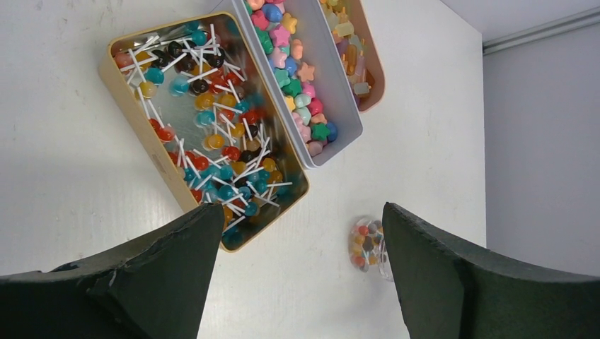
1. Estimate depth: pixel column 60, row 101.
About 0.24 metres from the camera.
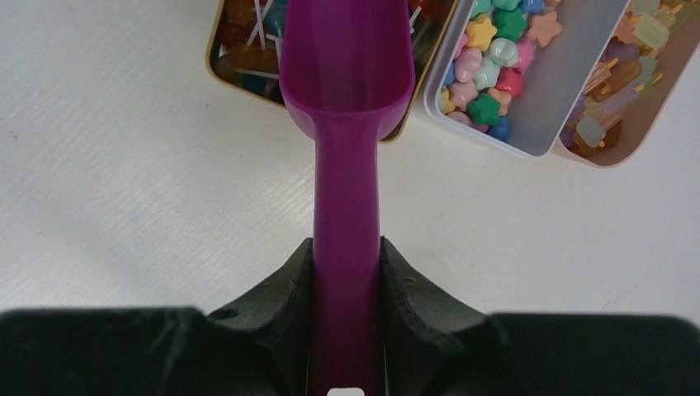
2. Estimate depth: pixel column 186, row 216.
About 0.24 metres from the camera.
